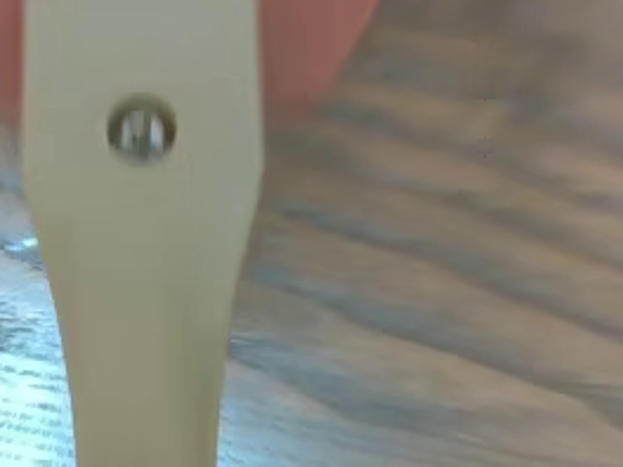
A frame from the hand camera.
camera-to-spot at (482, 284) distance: 168 millimetres.
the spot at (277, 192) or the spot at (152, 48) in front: The spot at (152, 48).
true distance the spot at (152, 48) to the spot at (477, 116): 93 millimetres.
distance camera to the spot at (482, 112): 161 millimetres.
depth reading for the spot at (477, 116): 161 millimetres.
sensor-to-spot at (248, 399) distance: 163 millimetres.
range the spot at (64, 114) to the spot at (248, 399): 98 millimetres.
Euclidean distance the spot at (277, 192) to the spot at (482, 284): 48 millimetres.
